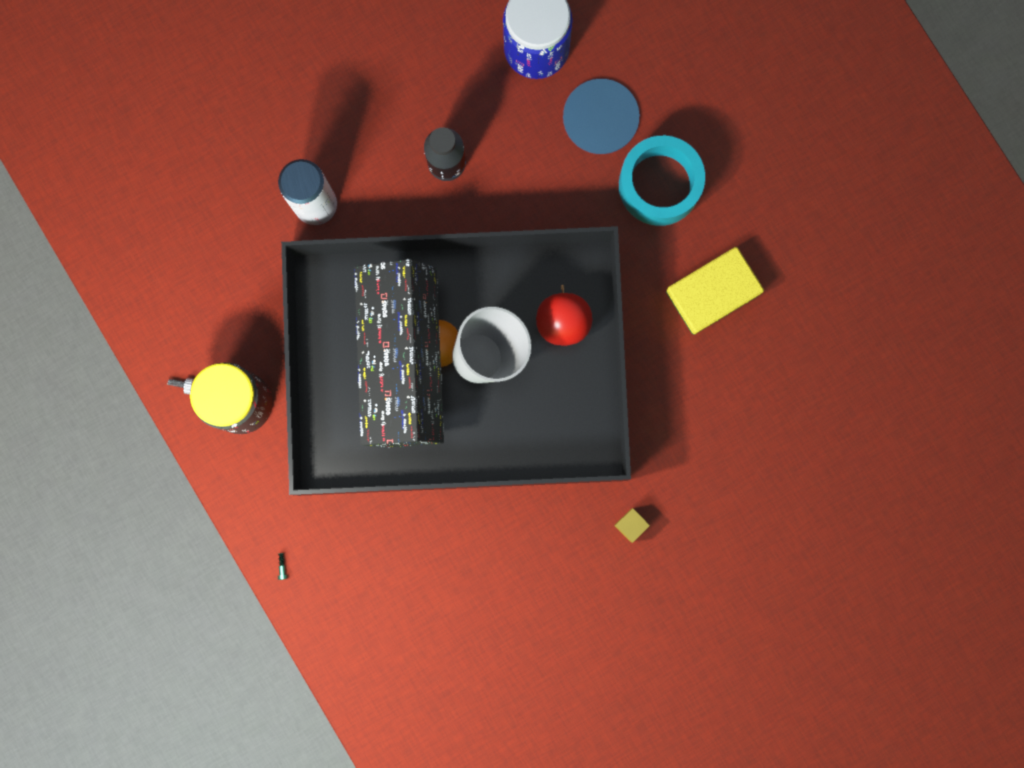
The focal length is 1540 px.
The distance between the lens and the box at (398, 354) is 1.76 m.
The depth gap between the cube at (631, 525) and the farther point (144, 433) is 0.90 m.
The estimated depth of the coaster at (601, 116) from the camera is 1.91 m.
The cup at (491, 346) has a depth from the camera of 1.84 m.
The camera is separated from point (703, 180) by 1.85 m.
